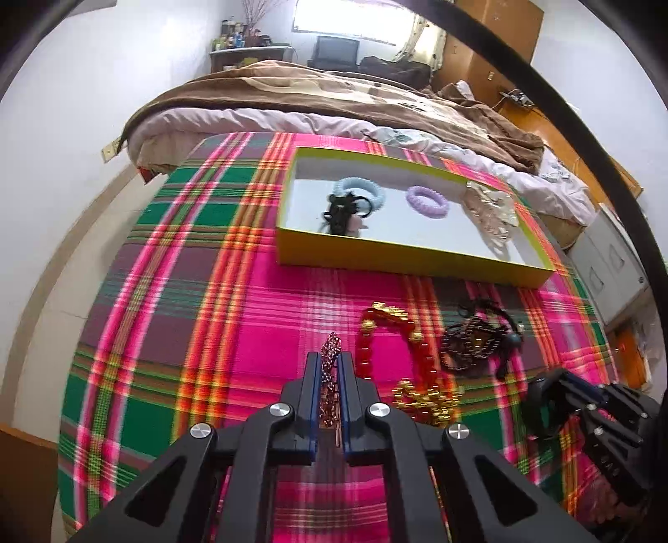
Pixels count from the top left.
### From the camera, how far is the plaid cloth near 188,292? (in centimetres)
16.1

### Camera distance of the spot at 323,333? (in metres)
0.160

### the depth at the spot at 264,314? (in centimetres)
16.2

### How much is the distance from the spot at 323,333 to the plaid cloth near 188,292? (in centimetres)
10.0

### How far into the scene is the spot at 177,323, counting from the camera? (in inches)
5.8

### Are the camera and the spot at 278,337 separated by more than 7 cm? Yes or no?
yes

